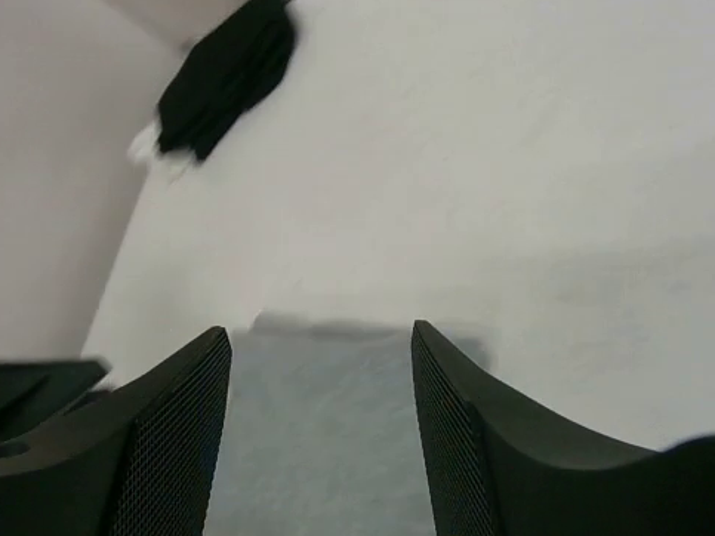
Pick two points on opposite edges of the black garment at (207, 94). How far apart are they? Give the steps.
Physical size: about 21.7 cm
Edge pixels: (159, 144), (286, 14)
Size in the image = sqrt((286 - 159)^2 + (144 - 14)^2) = 182 px
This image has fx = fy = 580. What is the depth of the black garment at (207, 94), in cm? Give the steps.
Distance from the camera = focal length * physical size / size in the image = 580 * 21.7 / 182 = 69.2 cm
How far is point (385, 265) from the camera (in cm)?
40.9
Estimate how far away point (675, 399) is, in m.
0.253
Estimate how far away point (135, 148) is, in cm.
74.9
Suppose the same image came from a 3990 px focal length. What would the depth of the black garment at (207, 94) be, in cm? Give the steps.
Distance from the camera = focal length * physical size / size in the image = 3990 * 21.7 / 182 = 475.7 cm
